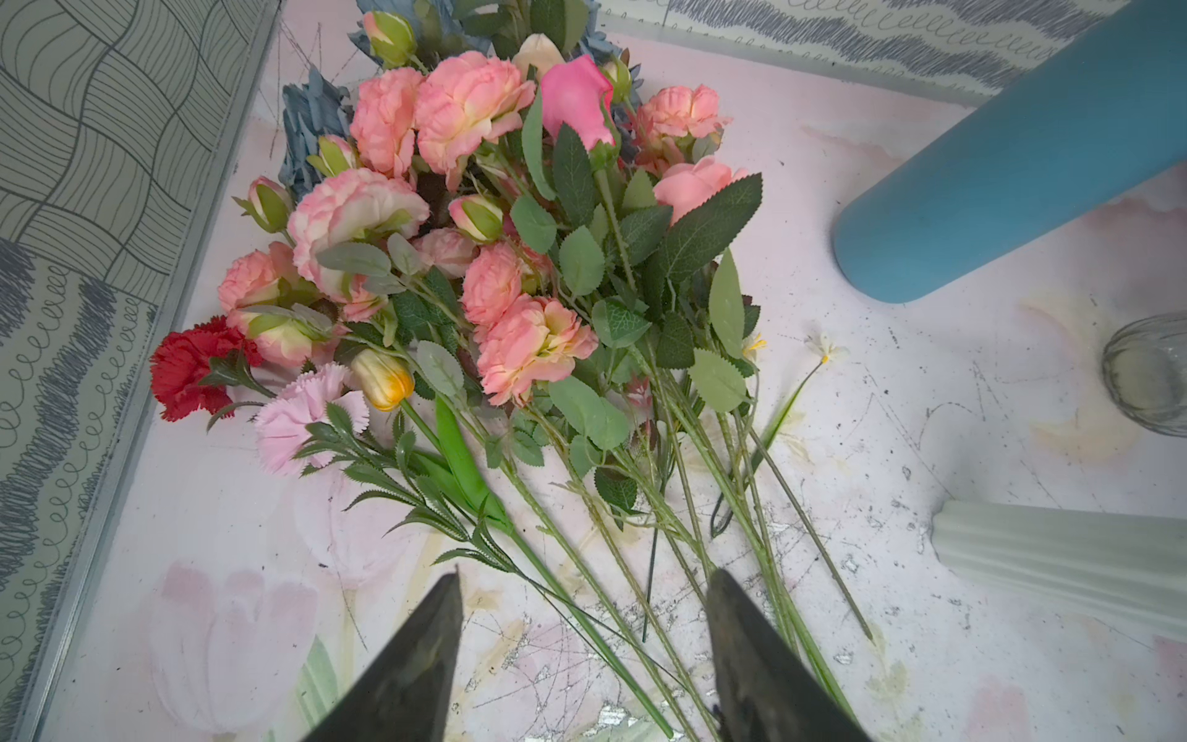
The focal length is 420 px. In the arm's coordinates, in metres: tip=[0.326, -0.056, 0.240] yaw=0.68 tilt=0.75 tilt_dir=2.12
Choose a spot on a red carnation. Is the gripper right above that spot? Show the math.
Red carnation: at (185, 373)
Going straight down, the gripper lands at: (551, 520)
Error right in the image ~ -0.228 m
Error up in the image ~ 0.087 m
Image right, in the arm's axes = (cos(yaw), sin(yaw)) = (cos(0.68), sin(0.68)) = (0.778, 0.629)
Image up, in the arm's axes = (-sin(yaw), cos(yaw)) = (-0.629, 0.778)
Move = error right * image right + error up * image up = -0.228 * (0.778, 0.629) + 0.087 * (-0.629, 0.778) = (-0.232, -0.076) m
New position = tip + move = (0.326, -0.056) + (-0.232, -0.076) = (0.094, -0.132) m
Distance to move = sqrt((-0.232)**2 + (-0.076)**2) = 0.244 m
Lined up (within 0.02 m)? 0.244 >= 0.02, so no
